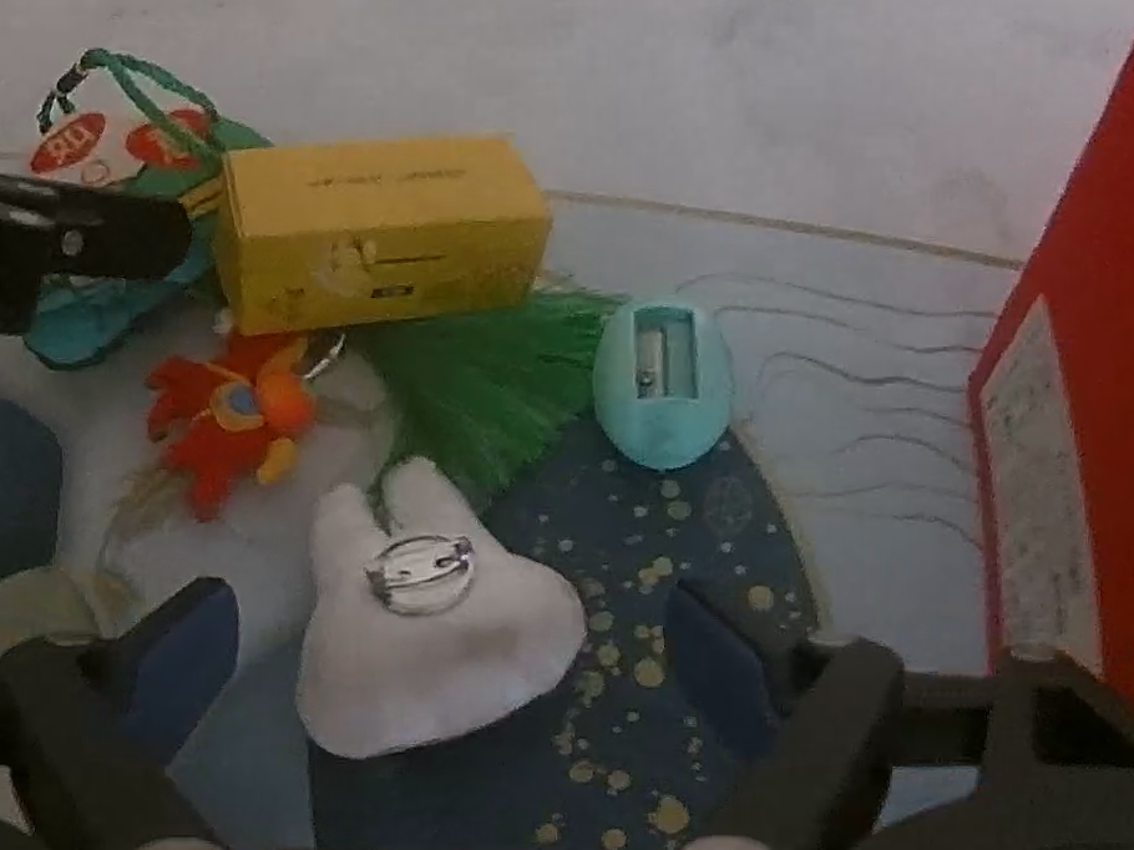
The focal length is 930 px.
### I need to know whether the white plush at (383, 684) is narrow enough for fingers that open to 3.9 inches. Is it?
Yes.

### To place the yellow tissue box at (334, 234) at the horizontal centre of the image, should we move it left or right?
Right.

### Should the white plush at (383, 684) be slid right or left to be centred horizontally, assuming the camera doesn't move?
Right.

